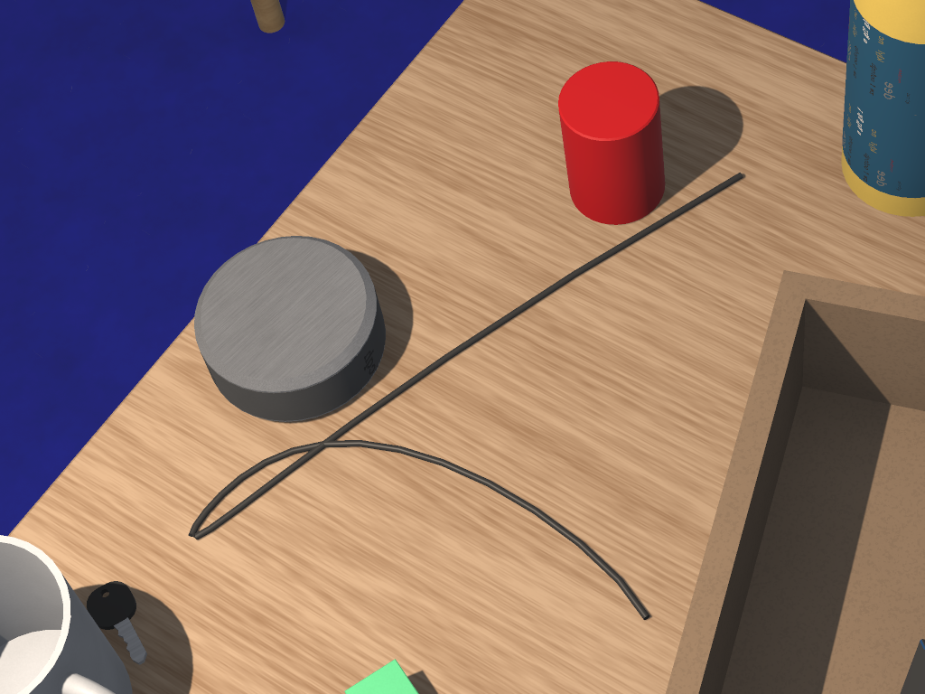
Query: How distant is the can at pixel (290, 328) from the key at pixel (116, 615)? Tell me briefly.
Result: Close to 149 mm.
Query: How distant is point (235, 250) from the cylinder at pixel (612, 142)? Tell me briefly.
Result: Close to 1075 mm.
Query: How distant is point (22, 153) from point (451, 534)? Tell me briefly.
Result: Close to 1270 mm.
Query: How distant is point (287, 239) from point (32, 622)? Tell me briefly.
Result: Close to 210 mm.
